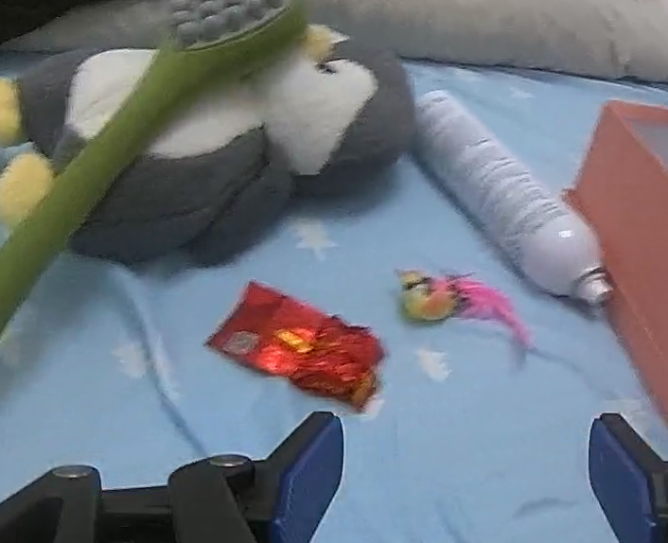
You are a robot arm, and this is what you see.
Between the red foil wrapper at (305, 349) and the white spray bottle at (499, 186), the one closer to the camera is the red foil wrapper.
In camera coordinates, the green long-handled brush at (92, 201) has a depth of three hundred eighty-four millimetres.
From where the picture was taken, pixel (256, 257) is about four hundred seventy-six millimetres away.
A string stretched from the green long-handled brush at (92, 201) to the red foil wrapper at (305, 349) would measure one hundred forty-nine millimetres.
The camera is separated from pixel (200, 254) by four hundred fifty-eight millimetres.
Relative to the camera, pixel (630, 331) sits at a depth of four hundred fifty-six millimetres.
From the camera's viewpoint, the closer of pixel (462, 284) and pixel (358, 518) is pixel (358, 518).
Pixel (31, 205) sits three hundred seventy-nine millimetres from the camera.
